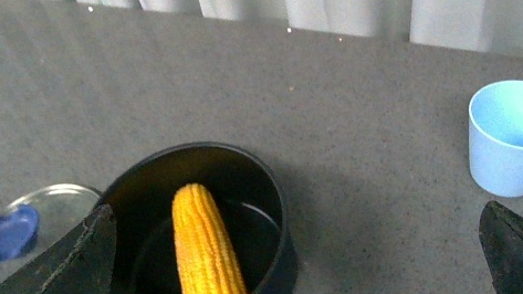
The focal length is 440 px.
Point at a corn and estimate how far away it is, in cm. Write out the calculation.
Position in the image: (213, 291)
Edges: (177, 261), (231, 247)
Size in pixels = sqrt((231 - 177)**2 + (261 - 247)**2) = 56 px
Physical size ~ 4.4 cm
Depth = focal length * physical size / size in pixels = 440 * 4.4 / 56 = 34.6 cm
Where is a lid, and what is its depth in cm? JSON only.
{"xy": [62, 205], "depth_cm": 48.4}
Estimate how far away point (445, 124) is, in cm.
46.2
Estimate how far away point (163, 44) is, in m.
0.681
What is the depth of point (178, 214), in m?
0.385
